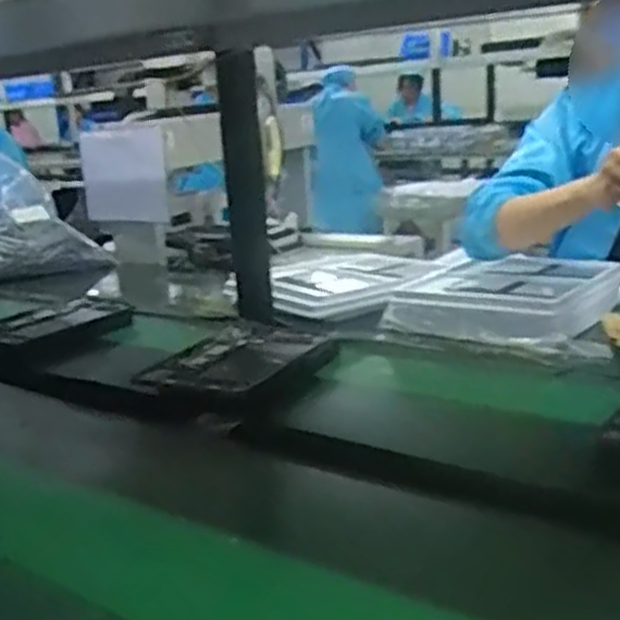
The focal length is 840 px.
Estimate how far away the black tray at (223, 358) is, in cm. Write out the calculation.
Edges: (157, 390), (325, 335)
Physical size ≈ 23.7 cm
Size in pixels = √((325 - 157)² + (390 - 335)²) = 177 px
Distance = focal length × physical size / size in pixels = 840 × 23.7 / 177 = 112.5 cm
